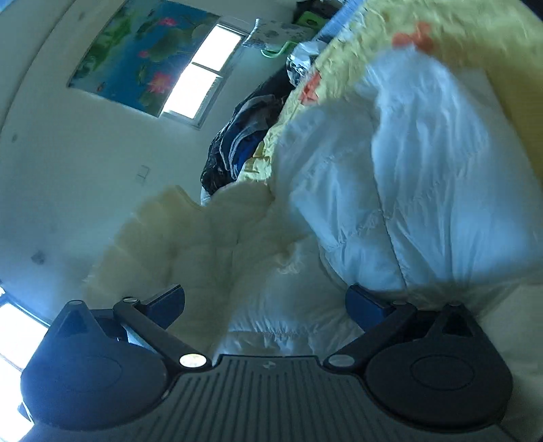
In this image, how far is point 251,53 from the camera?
1.989m

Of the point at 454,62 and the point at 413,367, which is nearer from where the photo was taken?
the point at 413,367

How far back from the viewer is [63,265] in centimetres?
184.8

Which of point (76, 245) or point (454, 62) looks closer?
point (454, 62)

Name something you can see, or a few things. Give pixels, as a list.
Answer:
- bright blown-out rectangular window (200,75)

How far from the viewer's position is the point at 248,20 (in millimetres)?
1904

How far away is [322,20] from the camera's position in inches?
62.45

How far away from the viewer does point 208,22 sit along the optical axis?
1.813 metres

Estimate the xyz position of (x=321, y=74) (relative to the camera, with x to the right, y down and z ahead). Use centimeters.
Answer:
(11.3, -32.5, 46.2)

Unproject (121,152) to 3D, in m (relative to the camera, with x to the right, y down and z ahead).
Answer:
(-1.283, -0.656, 1.883)

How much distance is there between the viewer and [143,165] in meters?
1.963

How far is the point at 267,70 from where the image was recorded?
81.19 inches

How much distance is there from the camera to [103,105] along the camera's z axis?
1744 mm

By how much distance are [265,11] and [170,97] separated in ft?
4.467

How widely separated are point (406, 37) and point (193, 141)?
2.082m

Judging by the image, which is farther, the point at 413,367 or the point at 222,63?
the point at 222,63

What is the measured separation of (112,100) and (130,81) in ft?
0.781

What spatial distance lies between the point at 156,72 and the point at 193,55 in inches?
14.51
